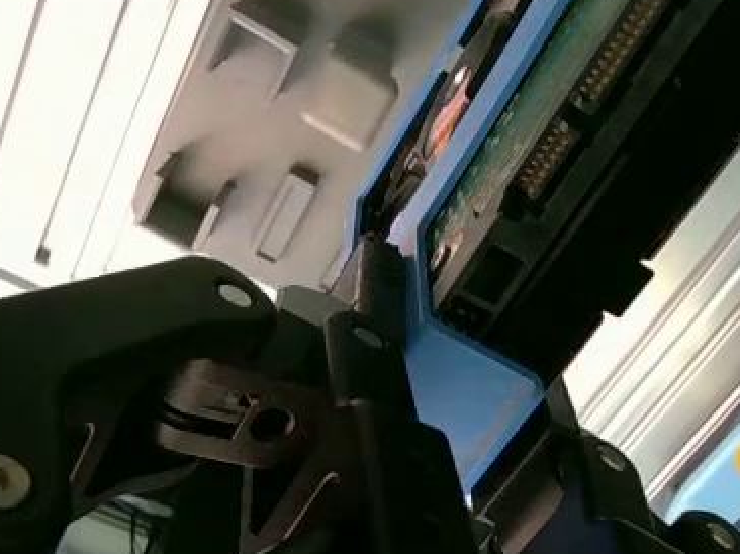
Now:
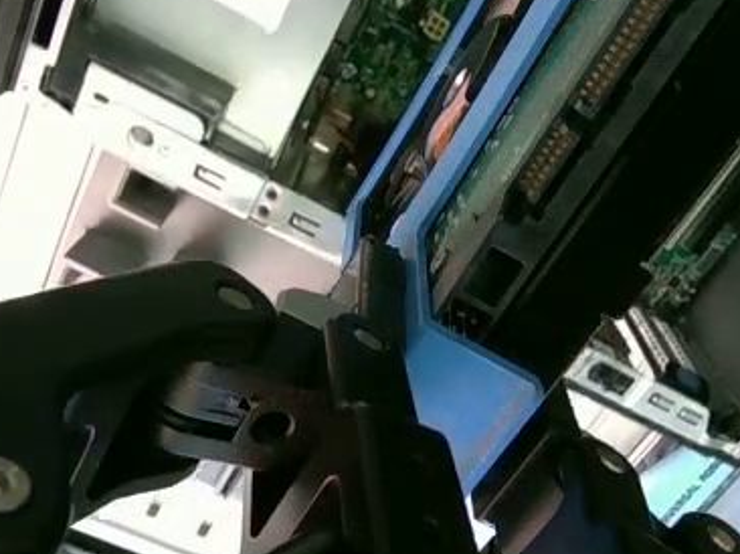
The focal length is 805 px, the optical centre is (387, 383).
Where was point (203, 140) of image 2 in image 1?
out of view
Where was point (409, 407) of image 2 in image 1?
on the gripper
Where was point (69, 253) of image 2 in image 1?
[232, 5]
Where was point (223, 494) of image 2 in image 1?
hidden
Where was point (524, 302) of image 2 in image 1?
moved
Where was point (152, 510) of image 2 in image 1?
hidden
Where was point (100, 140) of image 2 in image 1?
out of view
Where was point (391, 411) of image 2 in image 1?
on the gripper
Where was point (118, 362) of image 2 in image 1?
on the gripper
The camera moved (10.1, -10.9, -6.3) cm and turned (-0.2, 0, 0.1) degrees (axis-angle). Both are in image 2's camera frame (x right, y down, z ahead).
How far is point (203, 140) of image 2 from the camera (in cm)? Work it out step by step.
Same point in image 1: out of view, so can't triangulate
Depth by eye ≈ 28.4 cm
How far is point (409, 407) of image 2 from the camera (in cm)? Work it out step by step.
Same point in image 1: it moves with the camera, so can't triangulate
Depth by eye ≈ 10.8 cm
